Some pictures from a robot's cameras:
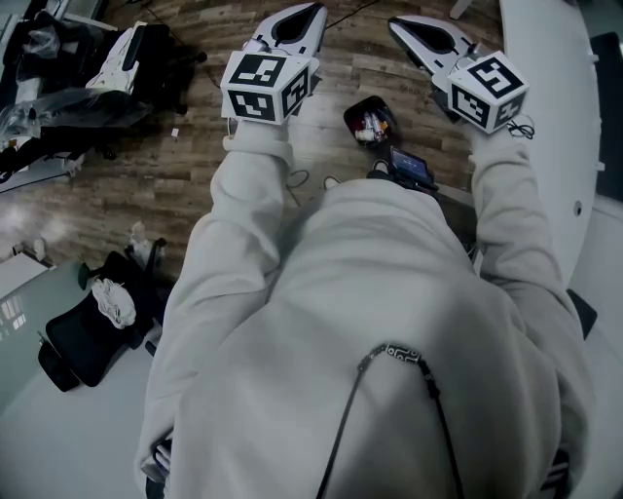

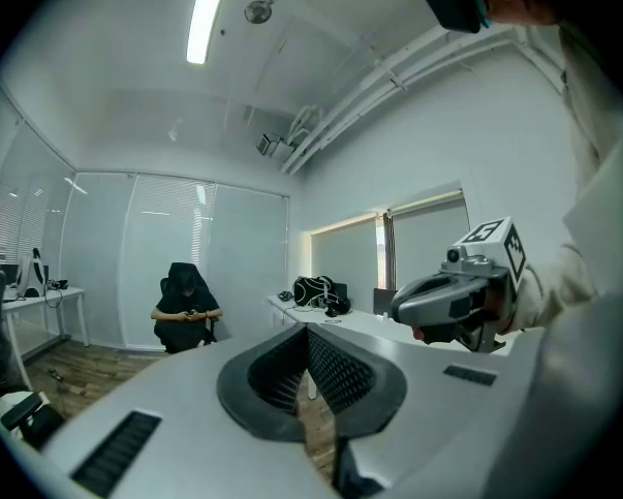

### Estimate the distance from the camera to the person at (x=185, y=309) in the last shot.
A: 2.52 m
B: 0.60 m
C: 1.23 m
C: 1.23 m

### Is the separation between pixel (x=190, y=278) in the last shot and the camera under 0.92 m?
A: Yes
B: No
B: No

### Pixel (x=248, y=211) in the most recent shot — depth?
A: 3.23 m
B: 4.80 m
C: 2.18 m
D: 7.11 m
C: 2.18 m

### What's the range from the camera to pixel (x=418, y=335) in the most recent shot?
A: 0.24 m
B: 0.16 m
B: 0.16 m

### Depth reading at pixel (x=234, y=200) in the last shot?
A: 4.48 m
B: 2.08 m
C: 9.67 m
B: 2.08 m

